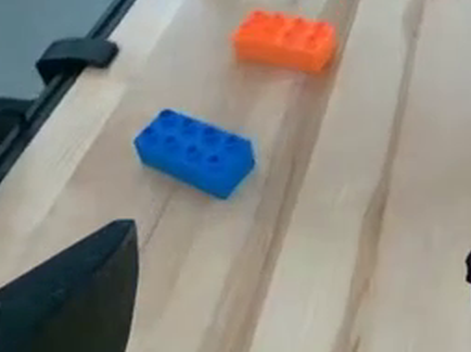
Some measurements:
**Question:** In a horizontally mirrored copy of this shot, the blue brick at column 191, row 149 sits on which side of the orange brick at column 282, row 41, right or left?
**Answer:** right

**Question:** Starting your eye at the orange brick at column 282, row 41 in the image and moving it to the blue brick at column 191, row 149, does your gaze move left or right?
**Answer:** left

